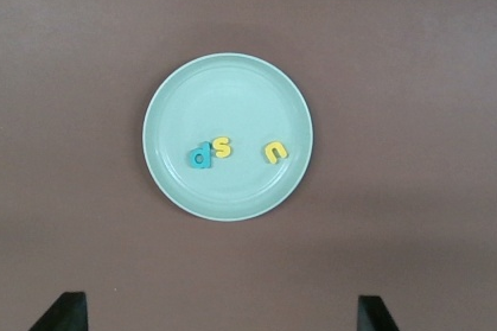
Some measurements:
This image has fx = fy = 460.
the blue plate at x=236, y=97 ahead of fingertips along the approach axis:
39.9 centimeters
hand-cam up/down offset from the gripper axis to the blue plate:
up 6.3 centimeters
